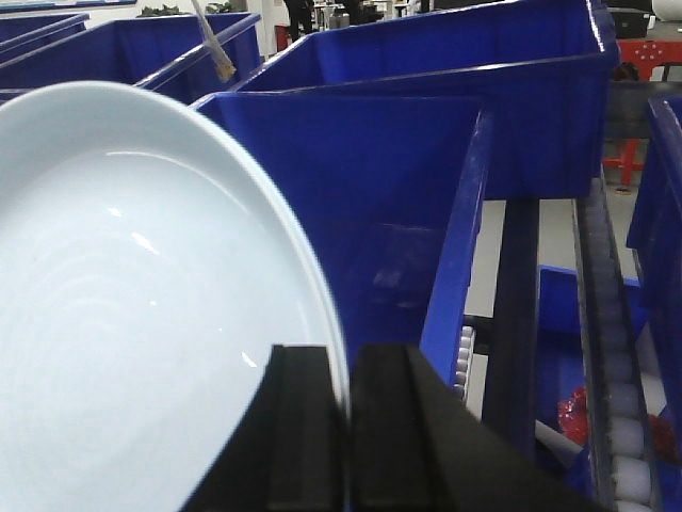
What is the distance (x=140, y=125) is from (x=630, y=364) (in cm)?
46.3

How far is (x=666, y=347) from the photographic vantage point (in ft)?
1.510

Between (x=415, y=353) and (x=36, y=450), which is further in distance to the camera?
(x=36, y=450)

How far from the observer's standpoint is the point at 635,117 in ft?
3.186

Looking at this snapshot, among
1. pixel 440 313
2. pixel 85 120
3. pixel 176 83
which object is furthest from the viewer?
pixel 176 83

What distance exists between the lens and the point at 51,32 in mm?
1107

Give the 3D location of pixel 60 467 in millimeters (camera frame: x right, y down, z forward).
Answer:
(-93, 76, 174)

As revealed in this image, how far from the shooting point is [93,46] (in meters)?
1.066

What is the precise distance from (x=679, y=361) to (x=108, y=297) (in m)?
0.431

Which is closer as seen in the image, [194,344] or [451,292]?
[194,344]

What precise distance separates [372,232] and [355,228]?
0.079 ft

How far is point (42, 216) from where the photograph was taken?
0.182 m

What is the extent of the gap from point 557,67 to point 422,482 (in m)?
0.557

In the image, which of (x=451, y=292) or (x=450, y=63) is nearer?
(x=451, y=292)

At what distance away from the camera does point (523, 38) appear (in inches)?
33.52

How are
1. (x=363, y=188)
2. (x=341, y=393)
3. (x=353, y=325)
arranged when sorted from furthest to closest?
(x=363, y=188) > (x=353, y=325) > (x=341, y=393)

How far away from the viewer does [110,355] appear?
0.181m

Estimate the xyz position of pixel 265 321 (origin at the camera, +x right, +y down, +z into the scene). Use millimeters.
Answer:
(-23, 26, 160)

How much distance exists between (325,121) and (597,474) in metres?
0.445

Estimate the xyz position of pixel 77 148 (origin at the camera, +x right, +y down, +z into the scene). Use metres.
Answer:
(-0.087, -0.029, 0.175)

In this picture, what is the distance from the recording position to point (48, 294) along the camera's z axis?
0.609 feet

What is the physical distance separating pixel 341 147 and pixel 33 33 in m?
0.816

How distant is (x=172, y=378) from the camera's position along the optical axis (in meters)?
0.172
